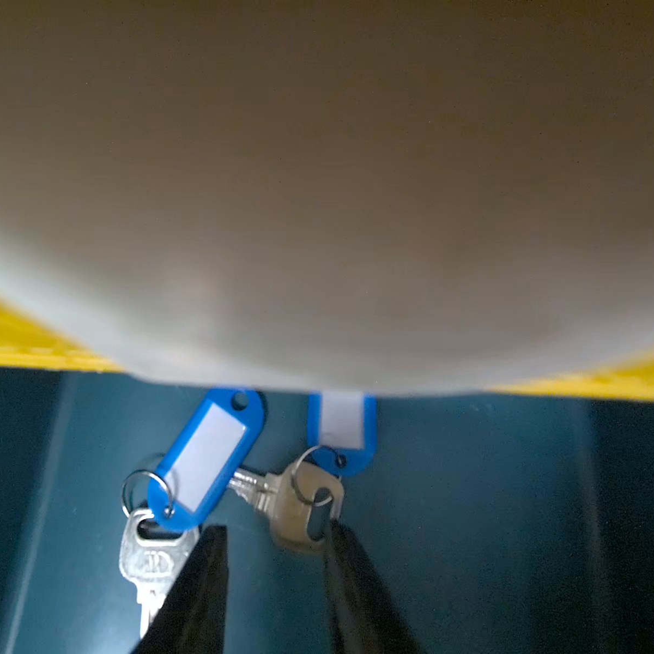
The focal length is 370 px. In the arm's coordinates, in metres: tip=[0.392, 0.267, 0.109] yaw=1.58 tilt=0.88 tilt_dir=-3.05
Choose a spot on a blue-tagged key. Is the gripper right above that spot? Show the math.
Blue-tagged key: pixel (204, 457)
Where the gripper would land: (284, 530)
Gap right in the image ≈ -0.028 m
Gap up in the image ≈ 0.021 m
Image right, in the arm's axes = (cos(yaw), sin(yaw)) = (cos(1.58), sin(1.58)) = (-0.009, 1.000)
Image up, in the arm's axes = (-sin(yaw), cos(yaw)) = (-1.000, -0.009)
Move = gap right × image right + gap up × image up = -0.028 × (-0.009, 1.000) + 0.021 × (-1.000, -0.009) = (-0.021, -0.028) m
New position = tip + move = (0.392, 0.267) + (-0.021, -0.028) = (0.371, 0.239) m
Length of the move = √((-0.021)² + (-0.028)²) = 0.035 m
Lined up (within 0.02 m)? 0.035 ≥ 0.02, so no
